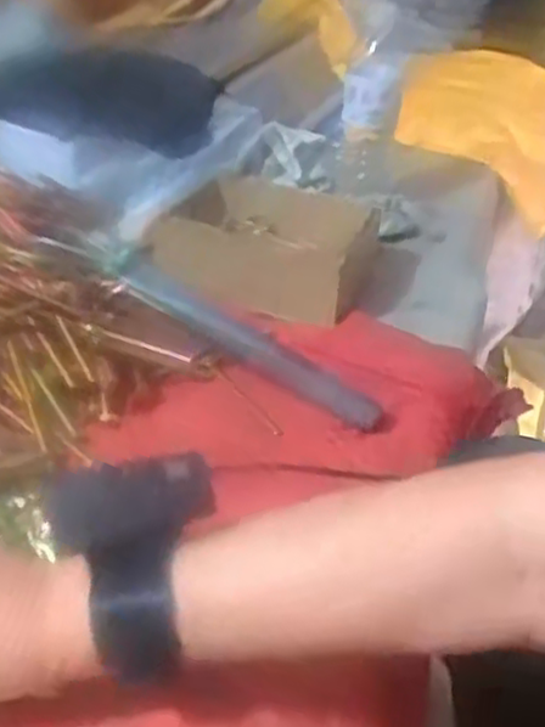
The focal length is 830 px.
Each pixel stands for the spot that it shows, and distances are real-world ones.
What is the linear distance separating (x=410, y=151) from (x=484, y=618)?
30.56 inches

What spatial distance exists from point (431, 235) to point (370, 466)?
414 millimetres

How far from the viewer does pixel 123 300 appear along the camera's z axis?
2.159ft

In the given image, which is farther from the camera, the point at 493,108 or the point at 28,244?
the point at 493,108

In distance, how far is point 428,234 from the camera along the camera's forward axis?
2.954 ft

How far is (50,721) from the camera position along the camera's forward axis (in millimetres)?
397

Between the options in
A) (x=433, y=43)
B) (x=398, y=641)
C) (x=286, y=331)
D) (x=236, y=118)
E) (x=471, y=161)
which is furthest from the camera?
(x=433, y=43)

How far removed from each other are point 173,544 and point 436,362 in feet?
1.200

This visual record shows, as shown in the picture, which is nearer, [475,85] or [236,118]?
[236,118]

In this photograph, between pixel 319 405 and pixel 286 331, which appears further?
pixel 286 331

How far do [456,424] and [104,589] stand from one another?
34.3 cm

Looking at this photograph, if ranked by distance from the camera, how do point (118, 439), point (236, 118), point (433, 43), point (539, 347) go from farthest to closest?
1. point (433, 43)
2. point (539, 347)
3. point (236, 118)
4. point (118, 439)

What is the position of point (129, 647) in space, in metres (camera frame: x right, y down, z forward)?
(-0.062, 0.123, 0.361)

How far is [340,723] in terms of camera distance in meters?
0.391

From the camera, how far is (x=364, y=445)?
58.0cm

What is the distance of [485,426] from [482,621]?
0.356m

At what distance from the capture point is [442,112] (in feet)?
3.930

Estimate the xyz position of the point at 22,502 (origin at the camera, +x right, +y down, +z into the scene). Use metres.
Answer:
(-0.157, 0.087, 0.517)

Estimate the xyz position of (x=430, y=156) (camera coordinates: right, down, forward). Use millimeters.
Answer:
(198, -261, 1042)

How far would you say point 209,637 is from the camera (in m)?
0.350

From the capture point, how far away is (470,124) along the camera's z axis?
1.180 meters

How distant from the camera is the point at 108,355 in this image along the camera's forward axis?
0.603 m

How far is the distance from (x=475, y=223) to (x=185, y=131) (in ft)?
1.131
